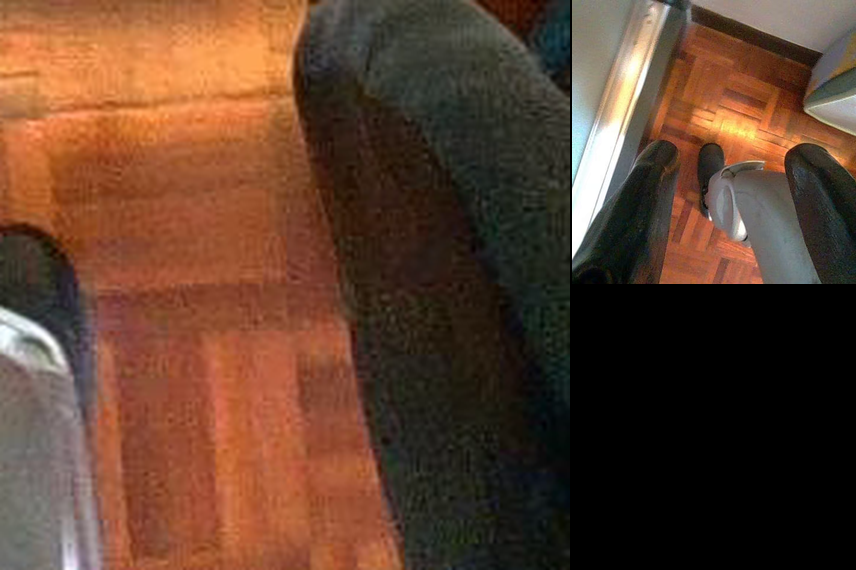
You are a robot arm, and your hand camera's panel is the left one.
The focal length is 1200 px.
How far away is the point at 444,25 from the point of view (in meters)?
0.084

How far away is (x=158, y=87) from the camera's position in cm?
61.1

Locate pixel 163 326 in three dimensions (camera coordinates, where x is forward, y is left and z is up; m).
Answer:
(0.641, 0.066, -0.022)

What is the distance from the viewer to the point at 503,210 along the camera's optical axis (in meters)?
0.068

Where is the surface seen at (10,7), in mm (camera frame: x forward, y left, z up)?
(592, 142, 143)

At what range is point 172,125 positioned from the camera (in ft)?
2.026

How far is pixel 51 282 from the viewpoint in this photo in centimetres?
57.7

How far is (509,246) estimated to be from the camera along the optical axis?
2.60 inches

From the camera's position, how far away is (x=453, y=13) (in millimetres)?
86

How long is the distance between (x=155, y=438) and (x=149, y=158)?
6.05 inches

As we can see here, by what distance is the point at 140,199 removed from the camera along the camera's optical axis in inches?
24.72

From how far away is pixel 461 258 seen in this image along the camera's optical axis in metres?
0.069

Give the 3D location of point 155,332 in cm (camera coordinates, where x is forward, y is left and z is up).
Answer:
(64.1, 7.1, -2.5)
